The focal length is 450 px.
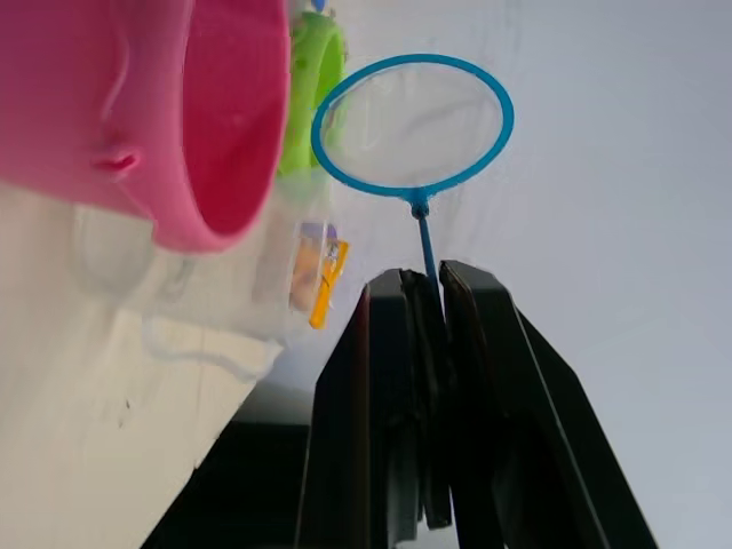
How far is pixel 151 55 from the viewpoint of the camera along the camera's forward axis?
0.092m

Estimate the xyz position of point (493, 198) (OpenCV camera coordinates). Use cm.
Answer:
(19.6, -11.1, 69.3)

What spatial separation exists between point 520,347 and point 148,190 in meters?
0.095

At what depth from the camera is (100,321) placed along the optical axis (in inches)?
9.32

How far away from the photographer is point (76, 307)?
0.217 m

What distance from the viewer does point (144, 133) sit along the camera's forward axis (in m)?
0.099

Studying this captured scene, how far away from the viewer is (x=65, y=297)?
8.18 inches

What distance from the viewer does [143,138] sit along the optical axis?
0.100 metres

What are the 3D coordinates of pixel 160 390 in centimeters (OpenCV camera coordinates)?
(-15.2, 8.8, 32.7)

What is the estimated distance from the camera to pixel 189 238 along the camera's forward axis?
0.136 meters

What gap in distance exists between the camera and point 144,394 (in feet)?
1.002

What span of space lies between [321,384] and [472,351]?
0.073 feet

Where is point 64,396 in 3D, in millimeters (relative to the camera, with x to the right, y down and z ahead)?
(-154, 64, 226)

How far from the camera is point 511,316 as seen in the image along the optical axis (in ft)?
0.225

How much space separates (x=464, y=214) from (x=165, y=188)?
0.625 metres
